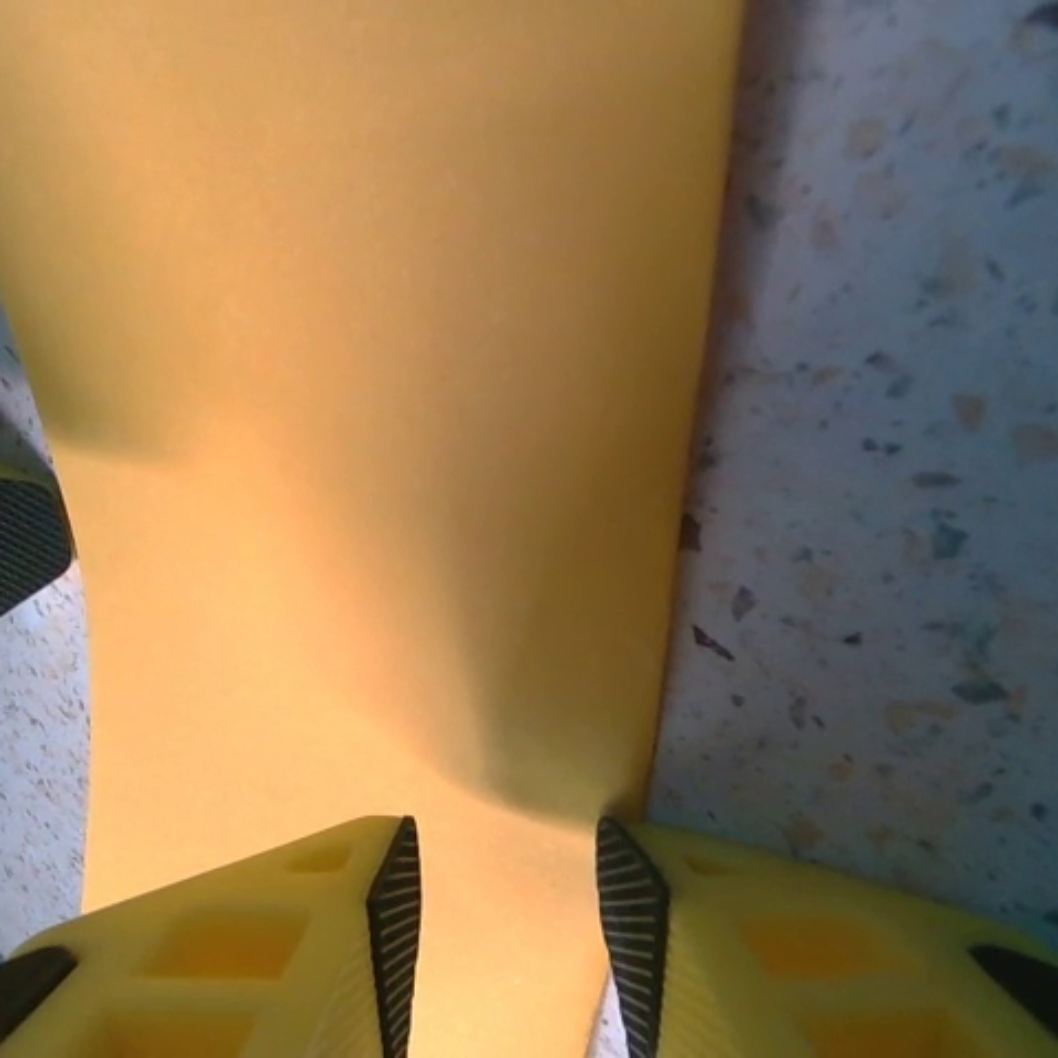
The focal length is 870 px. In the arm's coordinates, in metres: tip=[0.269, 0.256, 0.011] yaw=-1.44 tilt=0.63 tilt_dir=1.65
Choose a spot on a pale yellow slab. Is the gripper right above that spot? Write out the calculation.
Pale yellow slab: pixel (353, 270)
Where the gripper would land: (540, 835)
Offset right in the image ≈ -0.019 m
Offset up in the image ≈ 0.059 m
Image right, in the arm's axes = (cos(yaw), sin(yaw)) = (cos(-1.44), sin(-1.44)) = (0.130, -0.991)
Image up, in the arm's axes = (-sin(yaw), cos(yaw)) = (0.991, 0.130)
Move = offset right * image right + offset up * image up = -0.019 * (0.130, -0.991) + 0.059 * (0.991, 0.130) = (0.056, 0.026) m
Goal = tip + move = (0.269, 0.256) + (0.056, 0.026) = (0.325, 0.282) m
Distance to move = sqrt(0.056^2 + 0.026^2) = 0.062 m
Lined up (within 0.02 m)? 0.062 >= 0.02, so no
